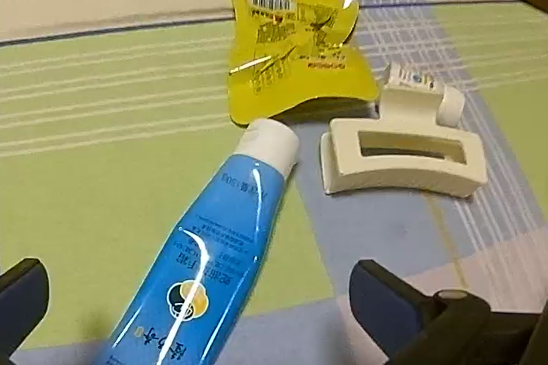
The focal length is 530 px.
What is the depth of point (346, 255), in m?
0.242
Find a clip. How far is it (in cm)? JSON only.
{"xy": [415, 144], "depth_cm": 25.4}
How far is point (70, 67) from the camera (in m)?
0.284
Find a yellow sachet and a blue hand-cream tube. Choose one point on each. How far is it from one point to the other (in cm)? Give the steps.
Yellow sachet: pixel (289, 55), depth: about 28.2 cm
Blue hand-cream tube: pixel (160, 354), depth: about 20.3 cm
Gap across the image: about 14.9 cm
Depth gap = 28.2 - 20.3 = 7.9 cm
Straight-line distance = sqrt(gap across the image^2 + depth gap^2) = sqrt(14.9^2 + 7.9^2) = 16.9 cm
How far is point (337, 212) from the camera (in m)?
0.253
